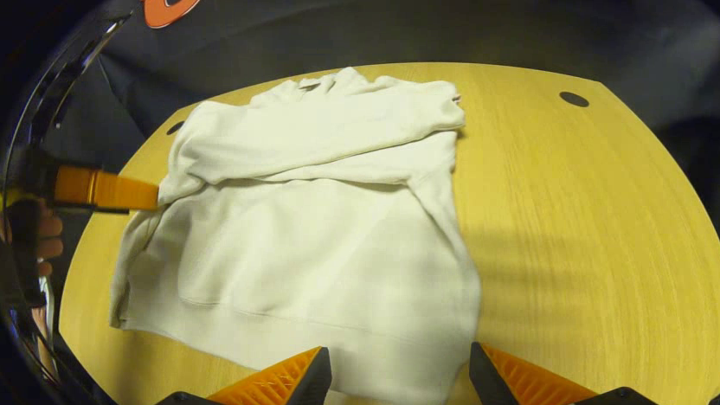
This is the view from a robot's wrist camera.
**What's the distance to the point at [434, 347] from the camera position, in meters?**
It's roughly 0.153 meters from the lens.

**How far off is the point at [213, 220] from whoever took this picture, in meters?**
Maybe 0.261 meters.

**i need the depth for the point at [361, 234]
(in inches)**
Its depth is about 9.0 inches.

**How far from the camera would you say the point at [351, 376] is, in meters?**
0.151 meters or so.

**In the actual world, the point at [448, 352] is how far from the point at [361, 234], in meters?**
Somewhere around 0.126 meters.

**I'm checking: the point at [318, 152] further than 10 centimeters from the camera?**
yep

